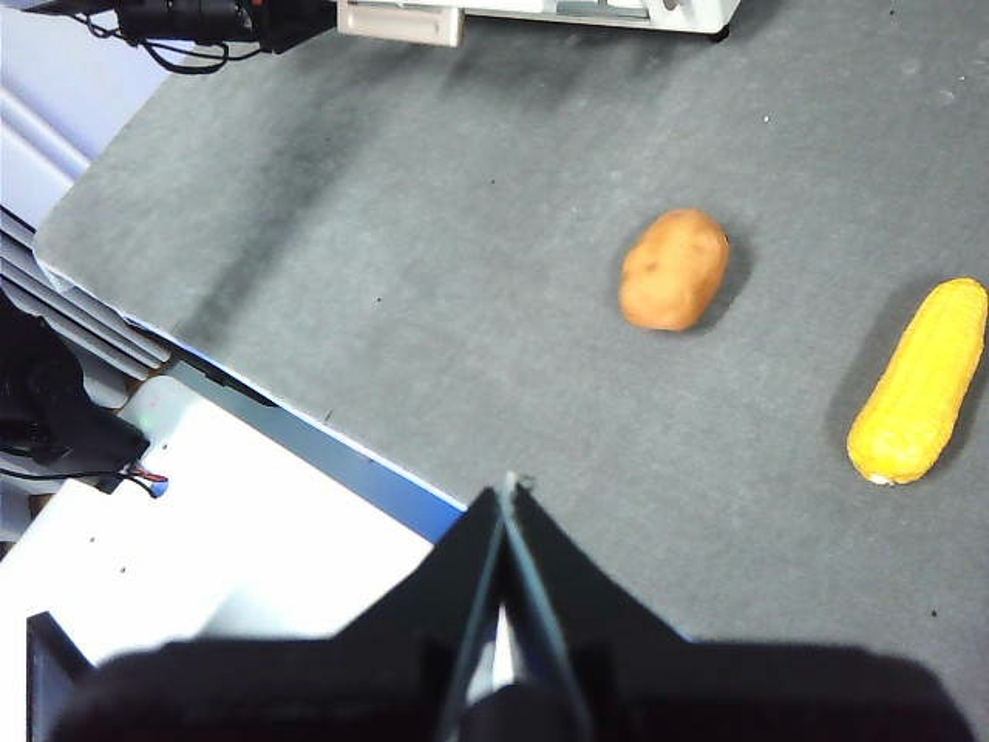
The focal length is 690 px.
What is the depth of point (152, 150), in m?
0.82
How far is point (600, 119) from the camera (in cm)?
59.5
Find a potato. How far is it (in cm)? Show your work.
Location: (674, 266)
Endpoints: (640, 325), (706, 215)
Size in the image = sqrt((706 - 640)^2 + (325 - 215)^2) = 128 px
Real size ≈ 8.3 cm
Distance = focal length * real size / size in the image = 690 * 8.3 / 128 = 44.7 cm
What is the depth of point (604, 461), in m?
0.45
